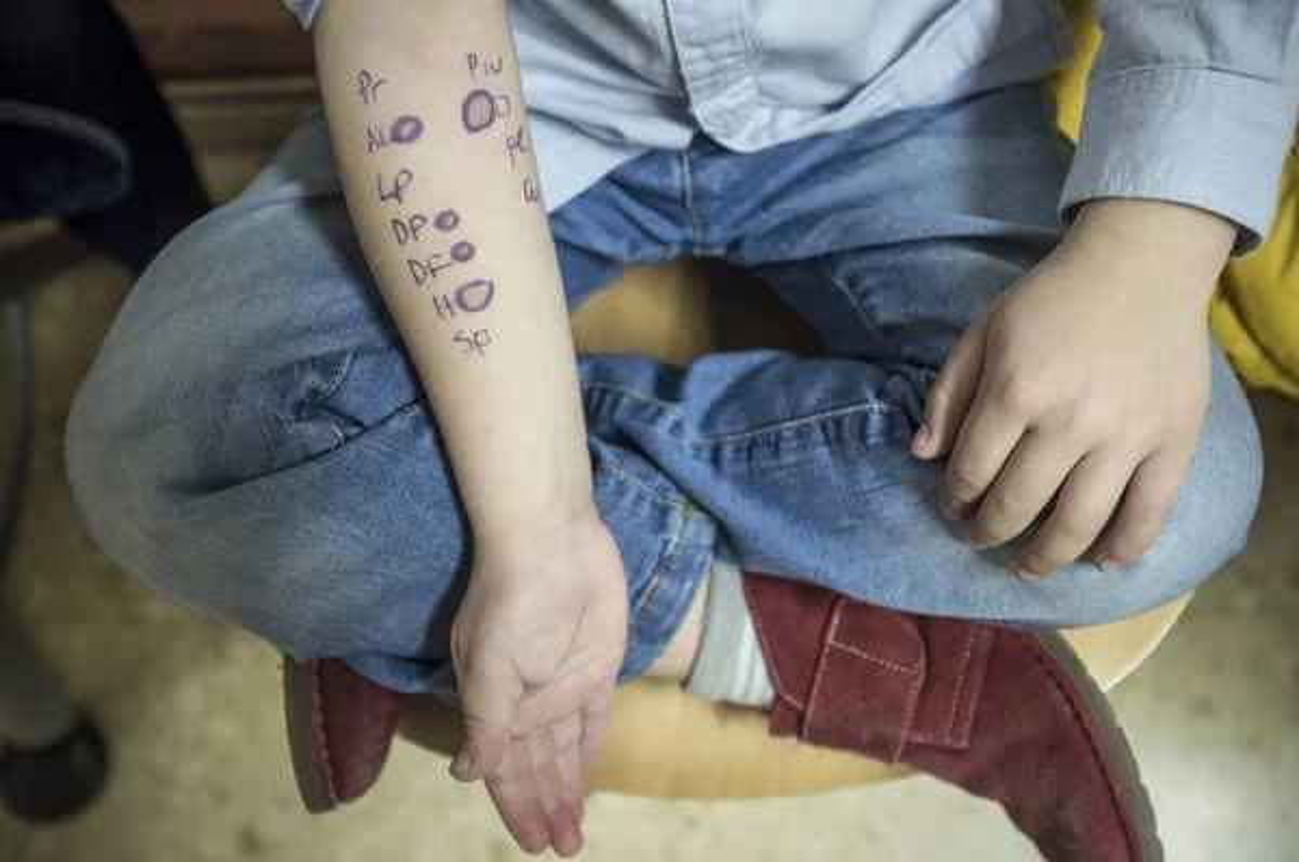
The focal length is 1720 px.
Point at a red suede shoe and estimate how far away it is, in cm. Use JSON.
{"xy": [336, 730], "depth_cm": 68.9}
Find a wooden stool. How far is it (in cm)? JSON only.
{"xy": [667, 713], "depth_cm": 67.8}
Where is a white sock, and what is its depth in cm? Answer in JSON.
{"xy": [730, 646], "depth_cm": 66.5}
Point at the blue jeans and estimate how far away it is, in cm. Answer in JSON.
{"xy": [691, 460], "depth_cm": 64.9}
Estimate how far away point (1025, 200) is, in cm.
66.7
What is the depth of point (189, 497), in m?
0.636
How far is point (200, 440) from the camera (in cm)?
62.9
